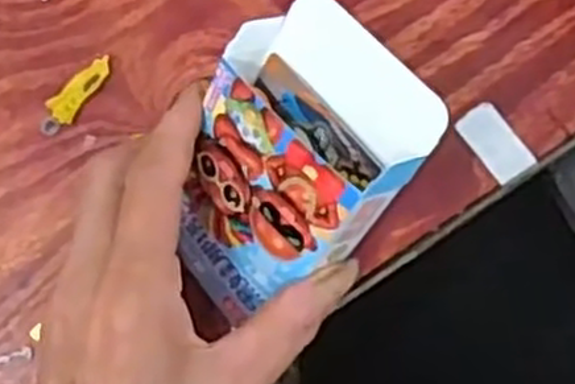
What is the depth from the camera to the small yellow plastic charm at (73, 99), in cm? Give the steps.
Edge pixels: (43, 128), (111, 62)
Real size across the line of sight ≈ 3.9 cm
Size in the image = √((111 - 43)² + (128 - 62)²) = 95 px
Focal length ≈ 930 px
Distance from the camera = focal length · real size / size in the image = 930 · 3.9 / 95 = 38.2 cm
